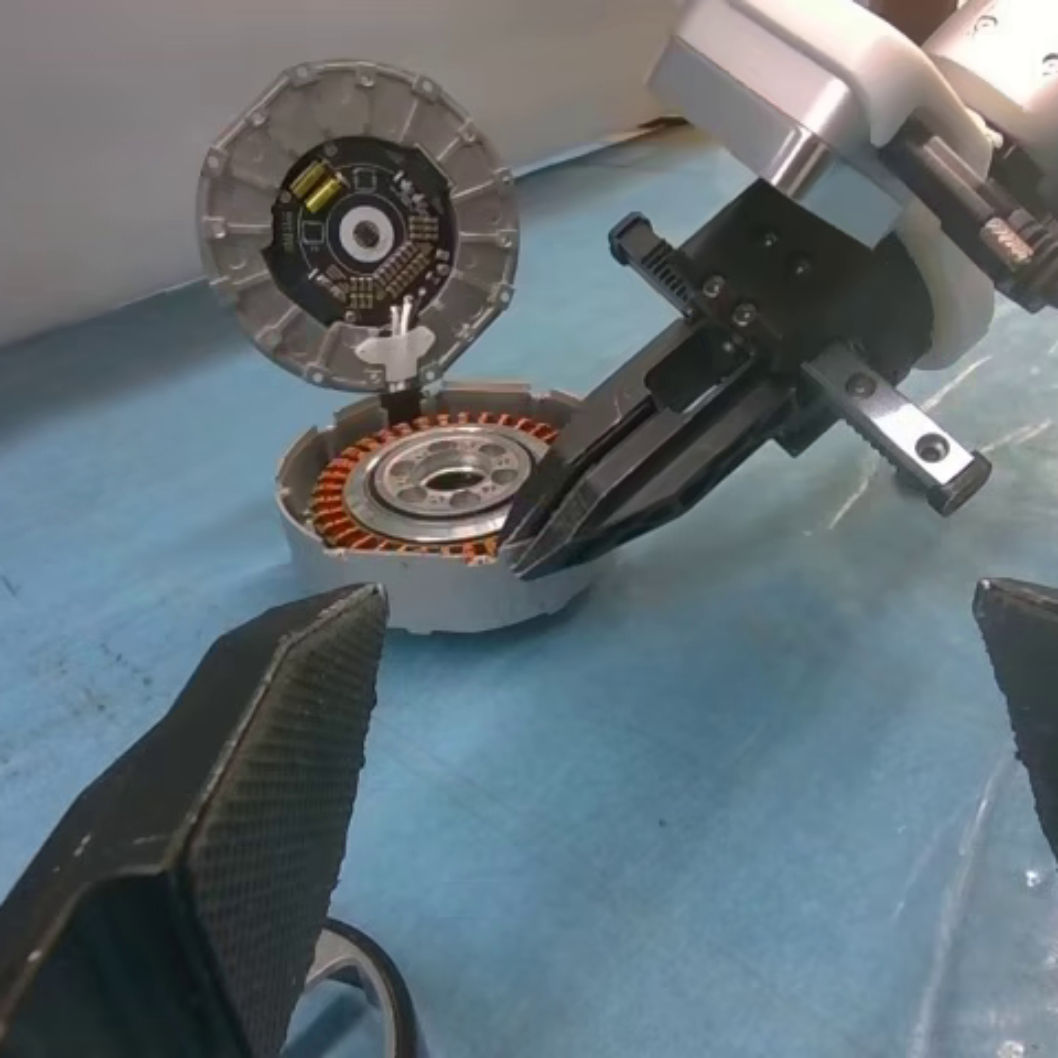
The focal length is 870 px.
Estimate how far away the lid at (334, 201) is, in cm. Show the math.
Actual size ≈ 8.1 cm
Opposite edges: (246, 113), (473, 341)
Size in pixels = √((473 - 246)² + (341 - 113)²) = 322 px
Distance = focal length · actual size / size in pixels = 870 · 8.1 / 322 = 21.9 cm
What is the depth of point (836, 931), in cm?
15.2
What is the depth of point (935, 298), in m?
0.178
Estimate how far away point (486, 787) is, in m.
0.188
